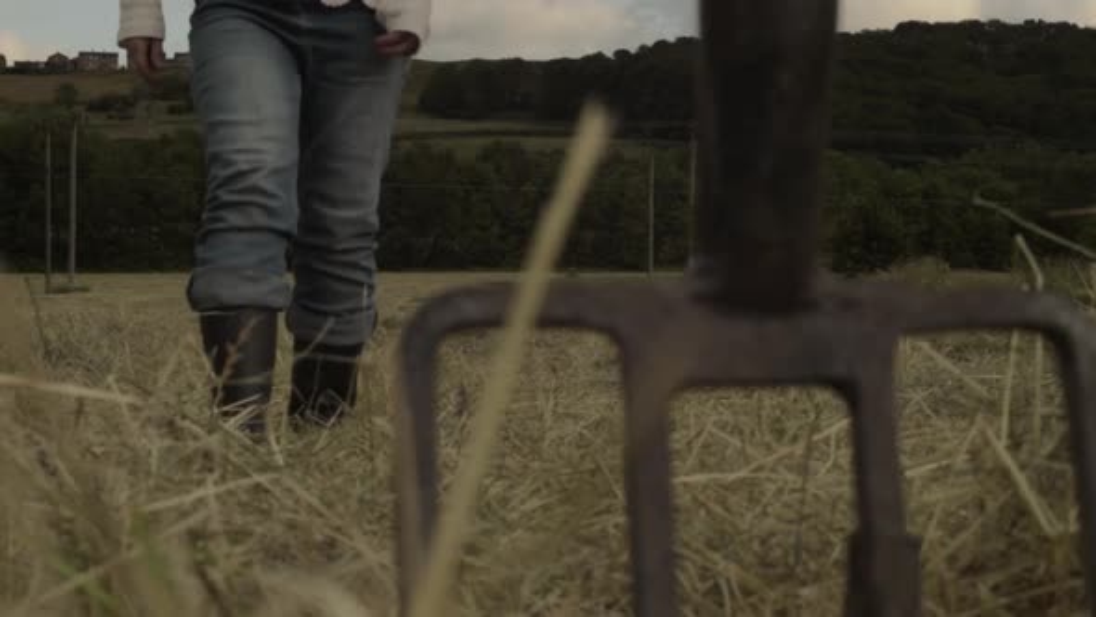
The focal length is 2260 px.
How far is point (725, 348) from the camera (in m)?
3.637
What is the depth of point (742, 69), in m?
3.629
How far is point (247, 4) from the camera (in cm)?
453.5
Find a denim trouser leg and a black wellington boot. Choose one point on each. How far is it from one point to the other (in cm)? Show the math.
Denim trouser leg: pixel (340, 177), depth ≈ 463.2 cm
Black wellington boot: pixel (242, 361), depth ≈ 448.4 cm
Difference in the image plane ≈ 41.5 cm
Depth difference = 463.2 − 448.4 = 14.8 cm
Straight-line distance = √(difference in the image plane² + depth difference²) = √(41.5² + 14.8²) = 44.1 cm
